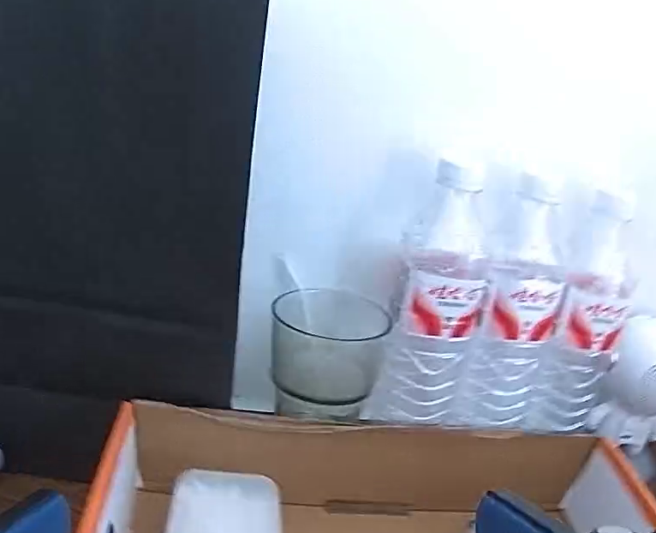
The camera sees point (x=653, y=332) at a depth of 47.4 cm.
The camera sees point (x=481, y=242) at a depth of 44.5 cm.
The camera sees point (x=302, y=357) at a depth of 42.9 cm.
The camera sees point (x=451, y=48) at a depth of 43.4 cm.
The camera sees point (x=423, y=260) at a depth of 43.6 cm.
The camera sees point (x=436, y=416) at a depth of 48.1 cm.
